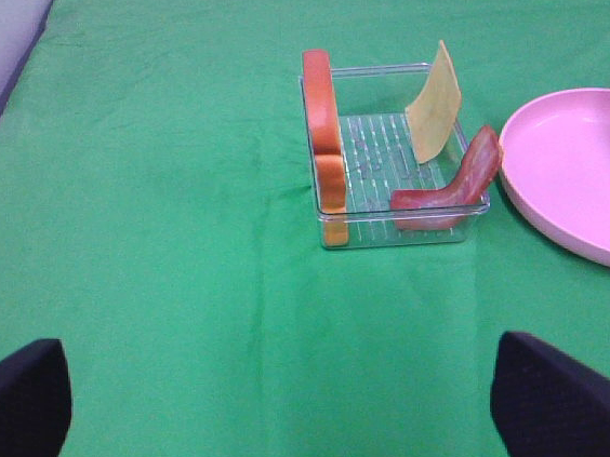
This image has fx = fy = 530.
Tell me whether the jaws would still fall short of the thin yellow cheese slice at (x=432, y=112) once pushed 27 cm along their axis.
Yes
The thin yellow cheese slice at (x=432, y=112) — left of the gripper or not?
No
